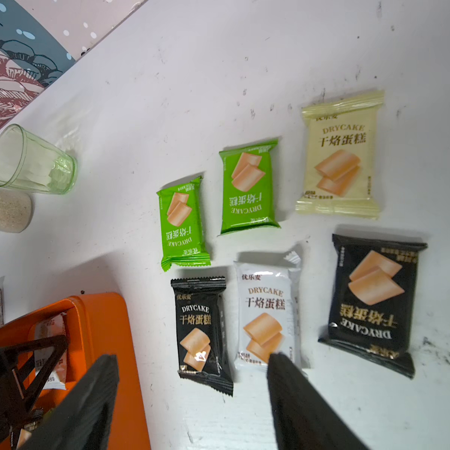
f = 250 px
TCP to the black cookie packet seen at <375, 282> along tool axis - 72 mm.
the pale yellow packet seen at <340, 122> lateral displacement - Right 114 mm.
left or right the black cookie packet seen at <375, 282> - Right.
the green cookie packet seen at <182, 236> sideways distance from gripper - Left 7 mm.
the green cookie packet seen at <182, 236> z distance from camera - 244 mm.
